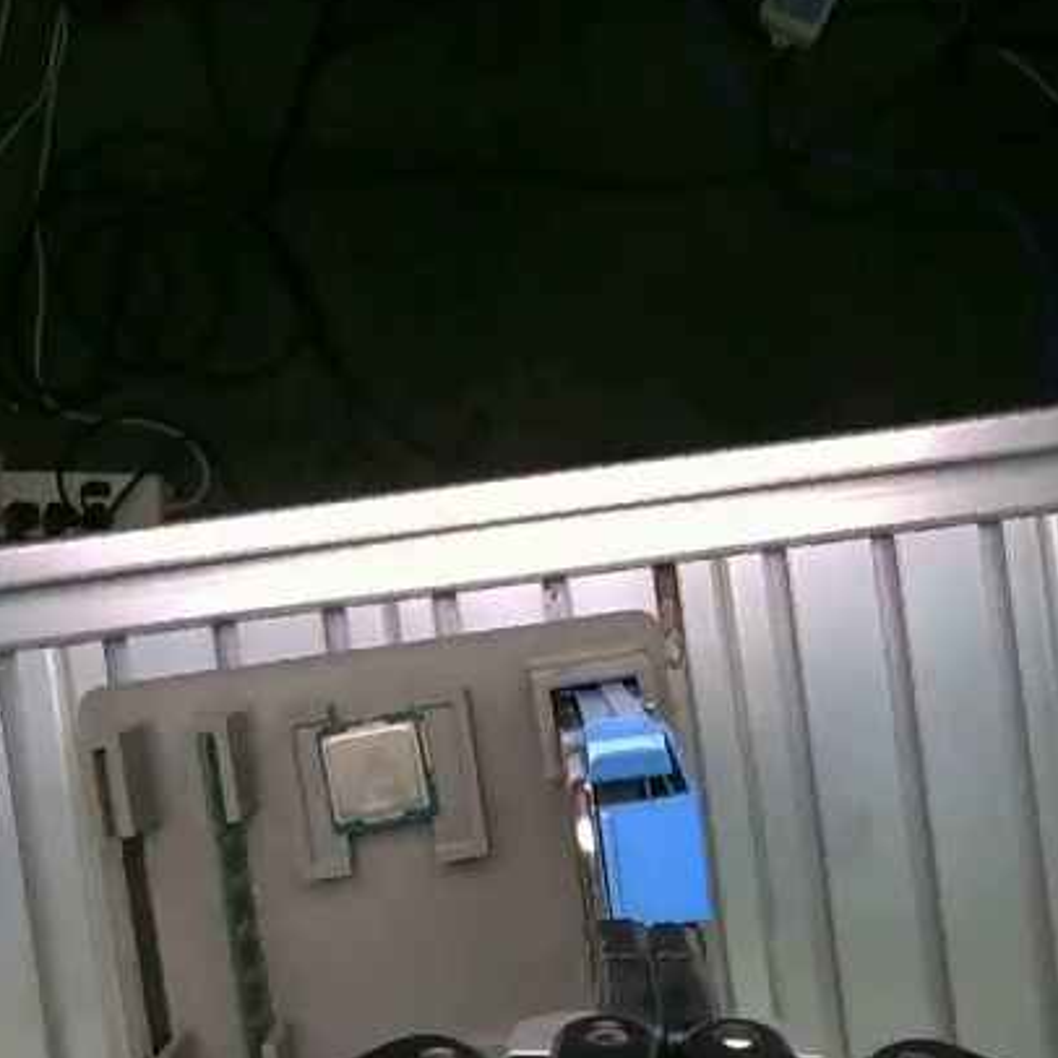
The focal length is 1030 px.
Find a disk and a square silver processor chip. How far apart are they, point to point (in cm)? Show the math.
Disk: pixel (639, 824), depth ≈ 21.1 cm
Square silver processor chip: pixel (371, 775), depth ≈ 34.9 cm
Gap across the image ≈ 8.2 cm
Depth gap = 34.9 − 21.1 = 13.8 cm
Straight-line distance = √(gap across the image² + depth gap²) = √(8.2² + 13.8²) = 16.1 cm
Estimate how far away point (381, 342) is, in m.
1.196
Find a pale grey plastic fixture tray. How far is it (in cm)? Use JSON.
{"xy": [496, 970], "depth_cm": 36.0}
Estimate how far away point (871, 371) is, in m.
1.219
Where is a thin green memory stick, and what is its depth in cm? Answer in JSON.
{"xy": [241, 913], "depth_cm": 34.5}
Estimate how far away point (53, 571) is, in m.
0.367
